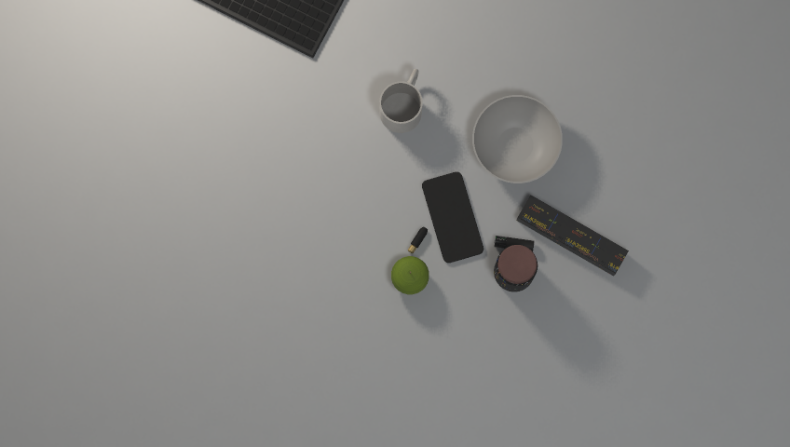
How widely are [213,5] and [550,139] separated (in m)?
0.660

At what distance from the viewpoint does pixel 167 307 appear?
3771 millimetres

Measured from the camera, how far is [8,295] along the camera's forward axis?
3774 millimetres

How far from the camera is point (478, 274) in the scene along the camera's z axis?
12.412 feet

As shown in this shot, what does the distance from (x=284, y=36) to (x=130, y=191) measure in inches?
15.58

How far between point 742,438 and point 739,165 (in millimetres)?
493

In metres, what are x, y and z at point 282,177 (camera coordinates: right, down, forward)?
(-0.203, -0.083, 3.810)

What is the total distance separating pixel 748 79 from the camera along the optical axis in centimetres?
384.2

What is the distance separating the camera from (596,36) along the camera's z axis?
12.642ft

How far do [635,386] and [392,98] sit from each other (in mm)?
679

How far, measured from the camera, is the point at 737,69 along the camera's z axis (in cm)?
384.5

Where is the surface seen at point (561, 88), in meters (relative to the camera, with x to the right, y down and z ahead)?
(0.303, -0.247, 3.838)

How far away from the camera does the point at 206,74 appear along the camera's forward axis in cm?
383.9

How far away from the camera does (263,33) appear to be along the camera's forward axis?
3.846m
